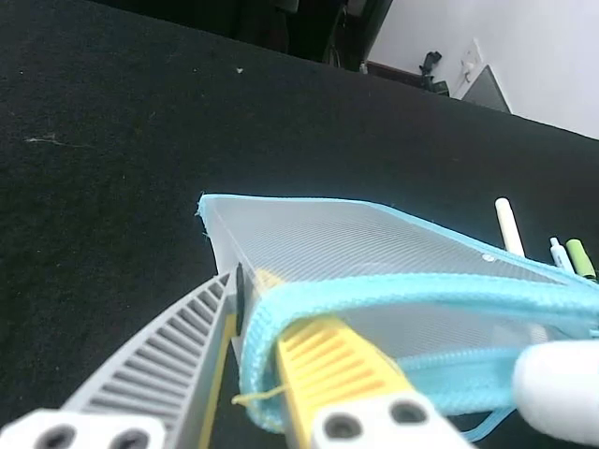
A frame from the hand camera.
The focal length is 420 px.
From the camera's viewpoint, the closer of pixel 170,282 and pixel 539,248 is pixel 170,282.
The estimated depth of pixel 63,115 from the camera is 34.7 centimeters.
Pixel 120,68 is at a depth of 40.2 centimeters.
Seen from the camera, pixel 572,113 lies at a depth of 85.5 centimeters.
